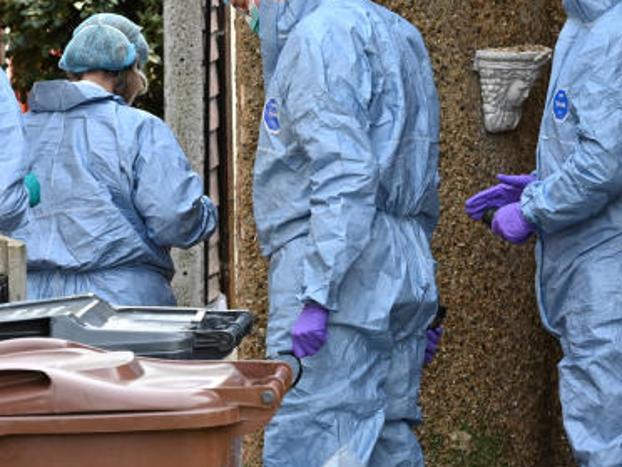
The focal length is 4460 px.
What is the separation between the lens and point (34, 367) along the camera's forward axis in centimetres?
727

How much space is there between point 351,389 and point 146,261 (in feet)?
6.93

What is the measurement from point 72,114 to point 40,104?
18 cm

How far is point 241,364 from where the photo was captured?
26.4 feet

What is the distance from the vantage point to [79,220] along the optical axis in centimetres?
1354

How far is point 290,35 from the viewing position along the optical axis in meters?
11.9

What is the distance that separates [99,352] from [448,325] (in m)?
6.41

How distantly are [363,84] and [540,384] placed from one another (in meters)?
3.22

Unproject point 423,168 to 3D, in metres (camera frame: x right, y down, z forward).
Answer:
(0.31, -0.18, 12.07)

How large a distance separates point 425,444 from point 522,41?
134 cm

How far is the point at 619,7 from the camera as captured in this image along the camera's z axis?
12.5 metres

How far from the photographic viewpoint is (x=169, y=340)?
8545 mm

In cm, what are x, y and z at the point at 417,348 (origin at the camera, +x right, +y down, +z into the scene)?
(29, 32, 1227)

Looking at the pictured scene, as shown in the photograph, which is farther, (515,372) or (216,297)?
(216,297)

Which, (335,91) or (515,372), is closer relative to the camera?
(335,91)

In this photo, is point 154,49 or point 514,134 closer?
point 514,134

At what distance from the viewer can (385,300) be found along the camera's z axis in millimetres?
11789

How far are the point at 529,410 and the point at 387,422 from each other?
241 cm

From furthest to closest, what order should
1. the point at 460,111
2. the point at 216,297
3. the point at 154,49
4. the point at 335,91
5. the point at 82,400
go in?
the point at 154,49, the point at 216,297, the point at 460,111, the point at 335,91, the point at 82,400

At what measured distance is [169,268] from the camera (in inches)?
563

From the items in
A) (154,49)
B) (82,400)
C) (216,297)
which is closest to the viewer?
(82,400)

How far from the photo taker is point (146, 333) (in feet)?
28.3

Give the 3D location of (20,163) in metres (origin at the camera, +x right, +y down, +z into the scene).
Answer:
(-0.83, -0.20, 12.83)
